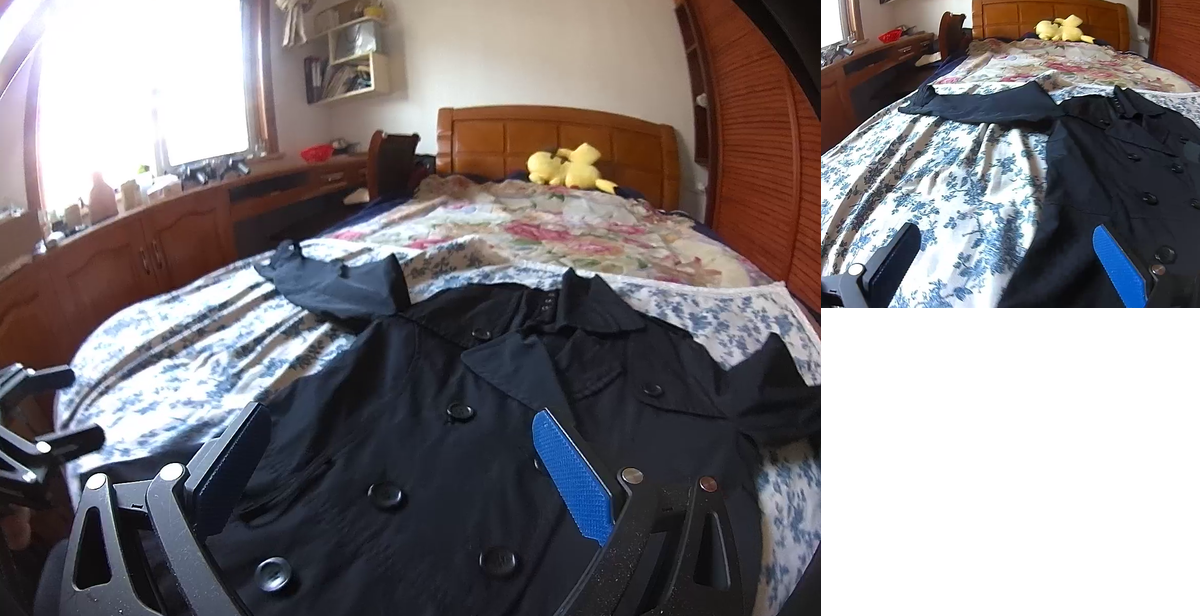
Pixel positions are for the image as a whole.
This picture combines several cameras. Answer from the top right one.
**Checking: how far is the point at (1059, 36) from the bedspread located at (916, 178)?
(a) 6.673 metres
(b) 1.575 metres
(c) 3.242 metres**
b

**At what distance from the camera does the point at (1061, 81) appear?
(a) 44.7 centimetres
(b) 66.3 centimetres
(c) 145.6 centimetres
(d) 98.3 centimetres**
b

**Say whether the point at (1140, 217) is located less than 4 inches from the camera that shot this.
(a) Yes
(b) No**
b

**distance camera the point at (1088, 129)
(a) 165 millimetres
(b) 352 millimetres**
b

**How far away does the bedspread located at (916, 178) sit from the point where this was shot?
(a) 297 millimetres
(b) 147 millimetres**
a

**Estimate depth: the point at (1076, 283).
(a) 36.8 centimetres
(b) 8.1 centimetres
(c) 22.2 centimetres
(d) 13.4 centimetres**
d

